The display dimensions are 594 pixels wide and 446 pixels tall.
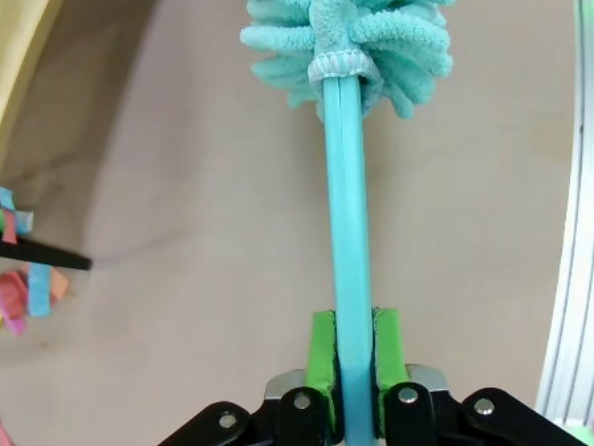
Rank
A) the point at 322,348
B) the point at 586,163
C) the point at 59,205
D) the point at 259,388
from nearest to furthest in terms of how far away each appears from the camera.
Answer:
the point at 322,348 < the point at 259,388 < the point at 59,205 < the point at 586,163

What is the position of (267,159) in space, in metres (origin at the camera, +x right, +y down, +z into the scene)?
(-0.025, -0.052, 0.397)

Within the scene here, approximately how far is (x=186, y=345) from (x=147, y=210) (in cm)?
11.8

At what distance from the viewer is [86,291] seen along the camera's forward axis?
395mm

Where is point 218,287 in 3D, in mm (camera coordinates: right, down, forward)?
(-64, 52, 384)

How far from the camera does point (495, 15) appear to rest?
39.8cm

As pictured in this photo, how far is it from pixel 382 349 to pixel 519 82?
1.163 feet

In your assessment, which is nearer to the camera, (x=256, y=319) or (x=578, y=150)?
(x=256, y=319)

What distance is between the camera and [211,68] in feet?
1.361

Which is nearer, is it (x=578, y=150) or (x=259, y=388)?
(x=259, y=388)

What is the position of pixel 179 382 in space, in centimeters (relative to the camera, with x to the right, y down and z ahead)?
(-9.8, 13.2, 37.5)

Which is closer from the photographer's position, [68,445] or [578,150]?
[68,445]

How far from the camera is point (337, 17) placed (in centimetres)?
11.9

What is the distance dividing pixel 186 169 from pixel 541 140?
30.9cm

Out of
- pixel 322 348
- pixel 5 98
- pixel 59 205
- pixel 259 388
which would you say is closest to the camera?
pixel 322 348

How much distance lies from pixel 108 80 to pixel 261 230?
8.37 inches

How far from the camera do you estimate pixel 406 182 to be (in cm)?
38.3

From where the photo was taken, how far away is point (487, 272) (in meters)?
0.366

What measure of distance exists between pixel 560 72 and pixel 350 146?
0.367m

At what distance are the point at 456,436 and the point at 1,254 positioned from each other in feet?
0.943

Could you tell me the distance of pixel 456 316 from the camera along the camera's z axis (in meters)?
0.363

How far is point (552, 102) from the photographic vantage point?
381mm

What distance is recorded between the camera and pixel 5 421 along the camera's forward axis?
0.385 metres
